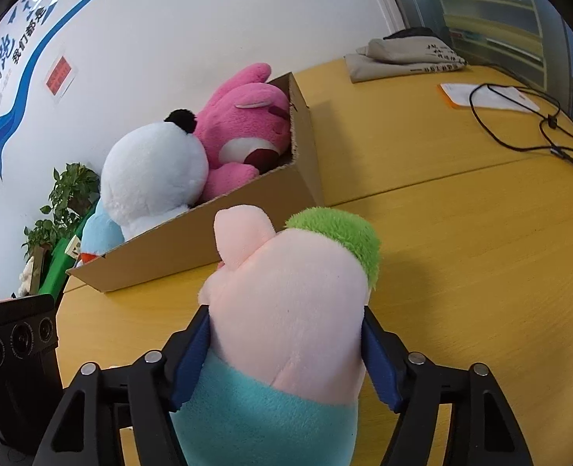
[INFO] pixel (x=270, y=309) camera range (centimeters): 9
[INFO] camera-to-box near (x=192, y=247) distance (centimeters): 24
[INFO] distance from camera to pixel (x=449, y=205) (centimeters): 18
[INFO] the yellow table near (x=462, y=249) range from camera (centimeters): 15
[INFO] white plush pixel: (x=153, y=170)
